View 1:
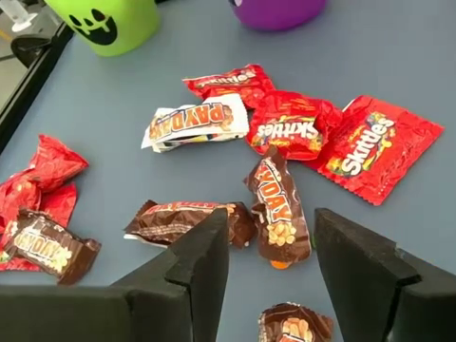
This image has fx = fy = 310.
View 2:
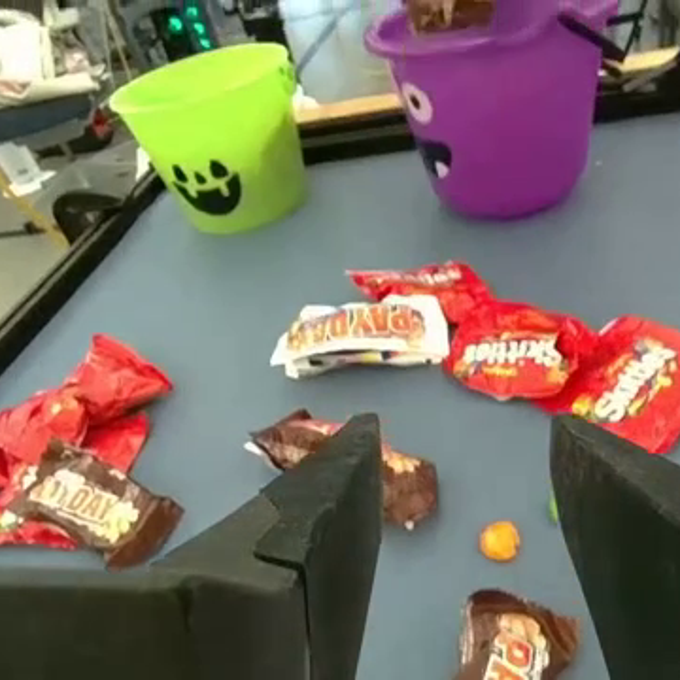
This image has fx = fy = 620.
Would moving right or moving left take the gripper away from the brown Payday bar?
Left
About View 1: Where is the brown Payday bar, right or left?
Left
